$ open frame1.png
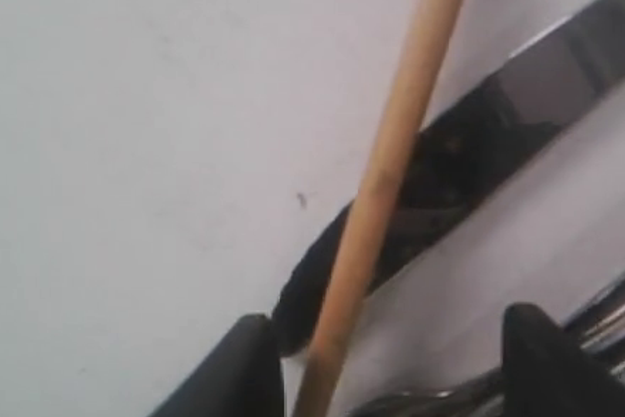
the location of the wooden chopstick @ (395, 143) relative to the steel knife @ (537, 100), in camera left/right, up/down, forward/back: 1 in left, 0 in down and 0 in back
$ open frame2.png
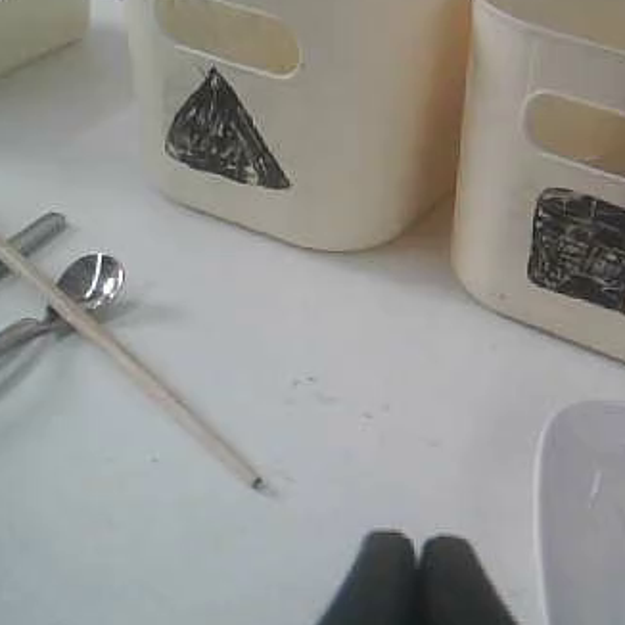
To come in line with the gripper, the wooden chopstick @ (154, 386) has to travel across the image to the right.
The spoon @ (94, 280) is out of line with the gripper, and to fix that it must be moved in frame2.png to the right.
